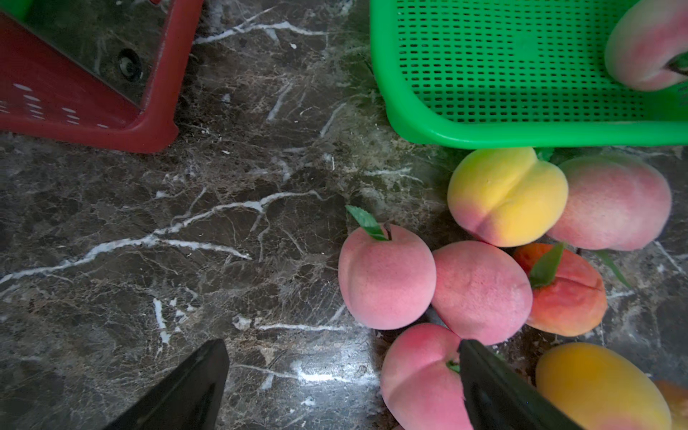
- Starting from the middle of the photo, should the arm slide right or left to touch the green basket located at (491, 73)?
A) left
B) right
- B) right
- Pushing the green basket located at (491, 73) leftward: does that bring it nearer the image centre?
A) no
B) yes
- B) yes
